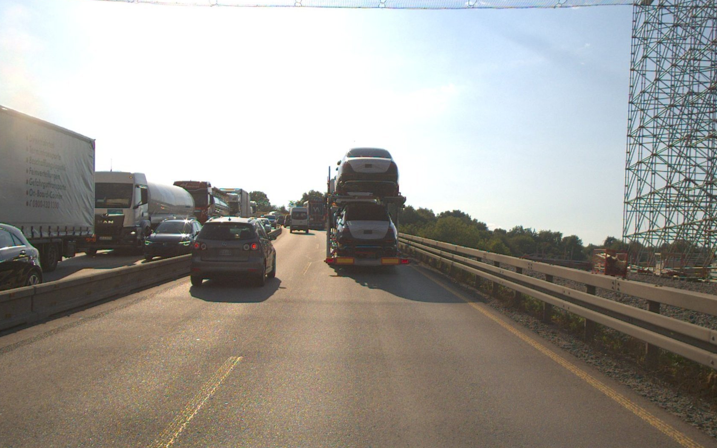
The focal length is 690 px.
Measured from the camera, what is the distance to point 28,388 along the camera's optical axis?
6336 mm

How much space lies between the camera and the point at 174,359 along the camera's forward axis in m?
7.66

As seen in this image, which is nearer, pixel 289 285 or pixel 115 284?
pixel 115 284

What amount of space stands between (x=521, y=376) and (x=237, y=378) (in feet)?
9.41

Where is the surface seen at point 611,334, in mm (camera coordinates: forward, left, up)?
(10002, -3709, -1546)

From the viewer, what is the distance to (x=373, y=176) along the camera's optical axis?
20.1 metres

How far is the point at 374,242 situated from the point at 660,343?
15463 mm

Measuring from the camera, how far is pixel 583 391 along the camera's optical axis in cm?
639

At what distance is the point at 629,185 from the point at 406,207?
991 inches

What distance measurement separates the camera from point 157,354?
797 centimetres

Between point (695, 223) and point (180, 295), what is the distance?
86.5ft

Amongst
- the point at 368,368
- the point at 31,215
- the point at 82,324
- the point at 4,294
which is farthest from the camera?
the point at 31,215

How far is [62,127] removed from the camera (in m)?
20.2

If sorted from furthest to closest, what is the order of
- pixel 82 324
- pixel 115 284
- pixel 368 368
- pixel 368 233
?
pixel 368 233
pixel 115 284
pixel 82 324
pixel 368 368

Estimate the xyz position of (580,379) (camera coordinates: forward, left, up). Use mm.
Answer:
(6960, -2268, -1514)

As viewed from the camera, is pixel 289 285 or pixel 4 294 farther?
pixel 289 285

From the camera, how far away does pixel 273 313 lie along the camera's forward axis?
1161 centimetres

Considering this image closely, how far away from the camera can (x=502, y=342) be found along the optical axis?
9.01 m

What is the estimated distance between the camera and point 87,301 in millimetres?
12346

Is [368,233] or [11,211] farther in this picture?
[368,233]

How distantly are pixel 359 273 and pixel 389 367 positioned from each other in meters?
13.6

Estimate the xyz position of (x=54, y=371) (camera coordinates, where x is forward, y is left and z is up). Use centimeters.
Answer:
(703, 308, -142)

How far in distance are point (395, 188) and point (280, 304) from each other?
886 cm
